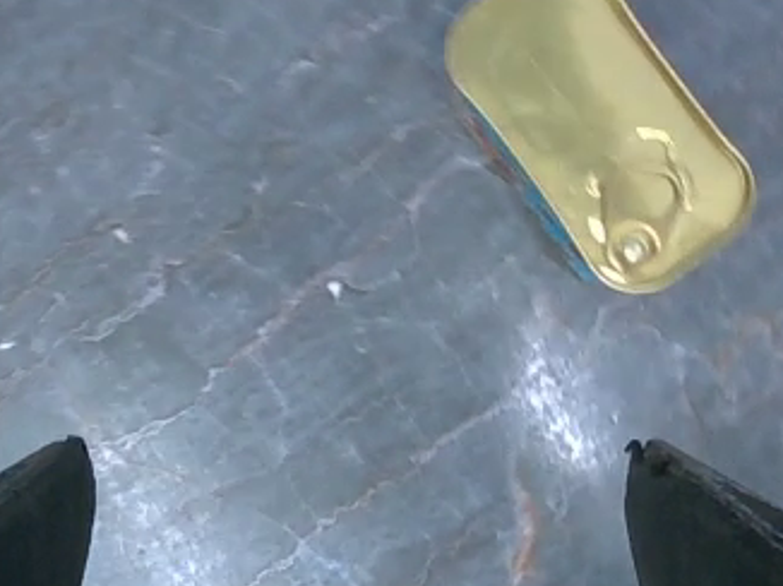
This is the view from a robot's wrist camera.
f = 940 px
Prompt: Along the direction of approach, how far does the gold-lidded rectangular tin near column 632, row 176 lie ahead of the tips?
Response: 5 inches

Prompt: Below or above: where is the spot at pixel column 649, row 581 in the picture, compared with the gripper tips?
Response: Below

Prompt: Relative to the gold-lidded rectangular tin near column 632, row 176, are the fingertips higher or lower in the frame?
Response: Lower

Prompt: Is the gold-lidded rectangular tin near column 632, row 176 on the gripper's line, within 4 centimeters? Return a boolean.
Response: False

